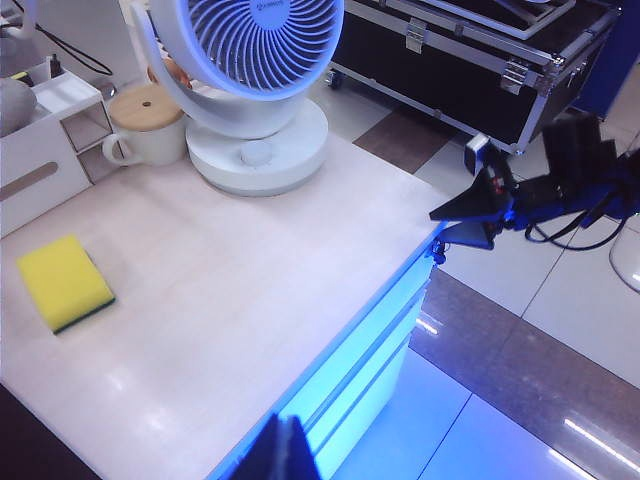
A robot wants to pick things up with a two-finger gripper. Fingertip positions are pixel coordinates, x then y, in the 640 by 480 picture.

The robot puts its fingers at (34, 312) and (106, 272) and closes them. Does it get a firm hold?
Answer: Yes

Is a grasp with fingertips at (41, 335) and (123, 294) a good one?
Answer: No

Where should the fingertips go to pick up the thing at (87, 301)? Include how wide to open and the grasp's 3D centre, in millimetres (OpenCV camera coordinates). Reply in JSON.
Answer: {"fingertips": [[27, 306], [105, 266]], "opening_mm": 89, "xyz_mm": [-298, 51, 522]}

